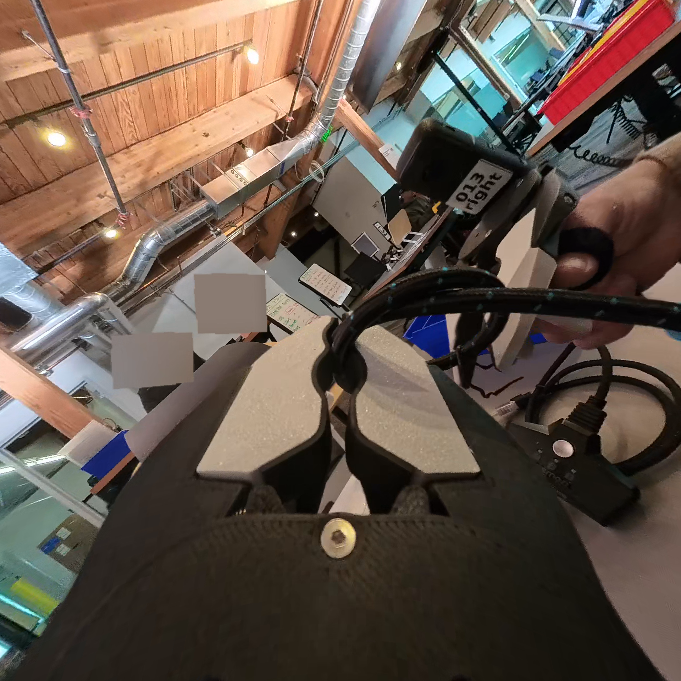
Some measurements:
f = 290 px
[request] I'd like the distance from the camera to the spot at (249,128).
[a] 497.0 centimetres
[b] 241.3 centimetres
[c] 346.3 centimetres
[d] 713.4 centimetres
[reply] [c] 346.3 centimetres
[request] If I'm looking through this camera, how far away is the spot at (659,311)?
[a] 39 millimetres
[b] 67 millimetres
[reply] [b] 67 millimetres
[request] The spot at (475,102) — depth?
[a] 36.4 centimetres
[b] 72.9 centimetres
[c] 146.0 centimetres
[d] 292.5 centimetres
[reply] [d] 292.5 centimetres
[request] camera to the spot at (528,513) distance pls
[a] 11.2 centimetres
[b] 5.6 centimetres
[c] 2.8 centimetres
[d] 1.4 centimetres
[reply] [b] 5.6 centimetres
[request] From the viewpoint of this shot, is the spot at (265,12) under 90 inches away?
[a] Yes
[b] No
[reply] [b] No
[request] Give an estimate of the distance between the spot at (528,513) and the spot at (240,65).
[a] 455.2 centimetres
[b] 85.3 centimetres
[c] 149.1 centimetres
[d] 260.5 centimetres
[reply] [a] 455.2 centimetres
